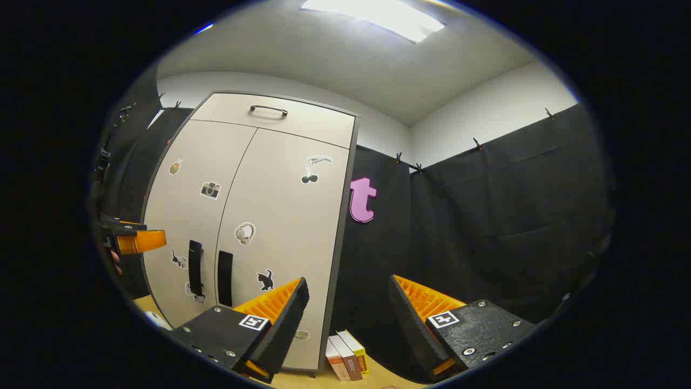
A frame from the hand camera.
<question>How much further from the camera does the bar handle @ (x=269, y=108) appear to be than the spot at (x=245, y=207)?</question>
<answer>90 mm</answer>
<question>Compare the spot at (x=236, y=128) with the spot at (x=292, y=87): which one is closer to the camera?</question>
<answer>the spot at (x=236, y=128)</answer>
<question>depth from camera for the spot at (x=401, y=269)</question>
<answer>836 mm</answer>
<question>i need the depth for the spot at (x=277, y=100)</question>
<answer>441 mm</answer>
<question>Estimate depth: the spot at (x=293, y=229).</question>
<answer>349 mm</answer>
